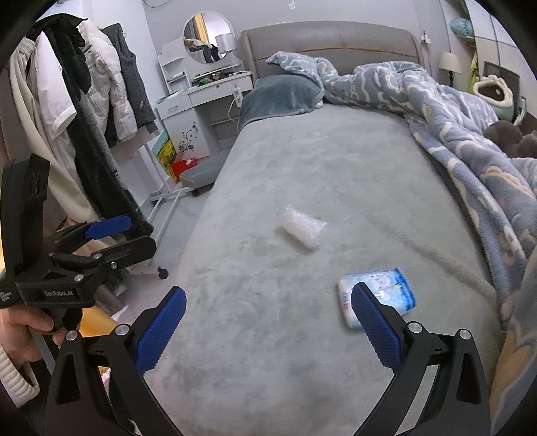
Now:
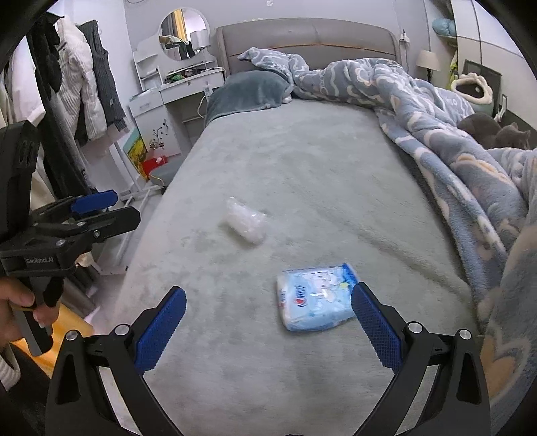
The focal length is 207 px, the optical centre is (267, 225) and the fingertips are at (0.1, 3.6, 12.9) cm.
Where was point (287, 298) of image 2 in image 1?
[349, 299]
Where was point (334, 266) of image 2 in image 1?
[388, 270]
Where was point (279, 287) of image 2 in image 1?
[342, 290]
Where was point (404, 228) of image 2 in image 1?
[442, 235]
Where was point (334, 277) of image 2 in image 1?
[388, 280]
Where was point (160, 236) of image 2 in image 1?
[214, 240]
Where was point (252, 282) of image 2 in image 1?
[314, 285]
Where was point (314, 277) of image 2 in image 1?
[372, 280]
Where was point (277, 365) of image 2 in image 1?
[338, 360]
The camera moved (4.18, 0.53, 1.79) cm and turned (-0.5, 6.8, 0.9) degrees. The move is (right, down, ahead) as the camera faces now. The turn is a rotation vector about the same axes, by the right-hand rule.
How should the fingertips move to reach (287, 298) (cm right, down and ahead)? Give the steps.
Match in image 1: (349, 299)
Lens distortion: too large to triangulate
Depth ≈ 16.9 cm
Right of the camera ≈ 1.6 cm
Down from the camera ≈ 6.3 cm
Offset = (right, down, depth) − fingertips = (1.6, 6.3, 16.9) − (0.1, 3.6, 12.9) = (1.5, 2.7, 4.0) cm
Between the fingers? no
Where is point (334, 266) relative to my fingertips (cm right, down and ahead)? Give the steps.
Match in image 1: (388, 270)
Lens distortion: too large to triangulate
Depth ≈ 18.7 cm
Right of the camera ≈ 6.4 cm
Down from the camera ≈ 3.9 cm
Offset = (right, down, depth) − fingertips = (6.4, 3.9, 18.7) − (0.1, 3.6, 12.9) = (6.3, 0.3, 5.8) cm
Between the fingers? no
